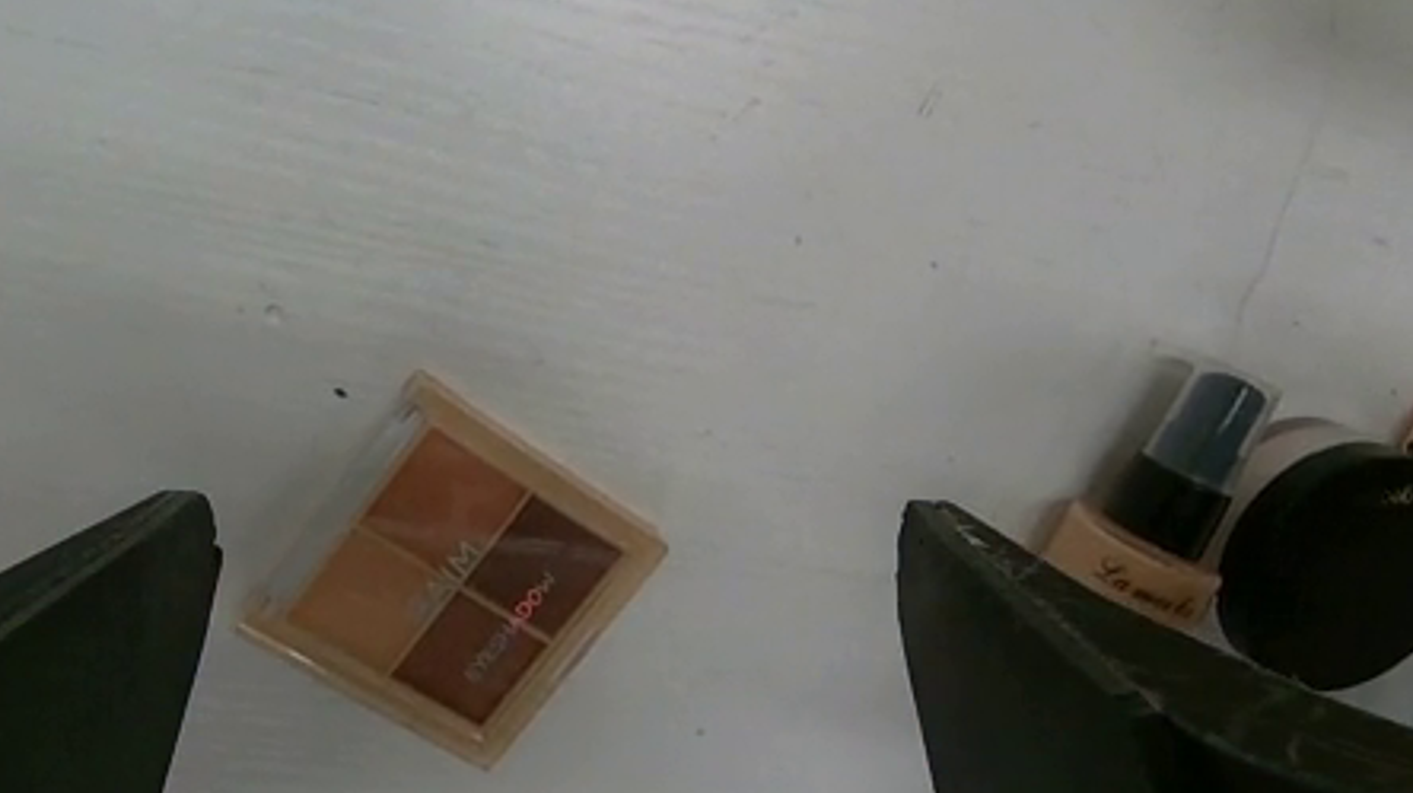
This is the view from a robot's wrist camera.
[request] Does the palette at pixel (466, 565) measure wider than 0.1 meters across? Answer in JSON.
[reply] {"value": false}
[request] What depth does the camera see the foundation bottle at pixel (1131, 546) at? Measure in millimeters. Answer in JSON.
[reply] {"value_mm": 276}
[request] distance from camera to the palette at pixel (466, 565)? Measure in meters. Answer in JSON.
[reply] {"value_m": 0.270}
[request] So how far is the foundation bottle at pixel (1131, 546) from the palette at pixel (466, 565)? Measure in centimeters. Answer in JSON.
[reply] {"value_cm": 14.7}
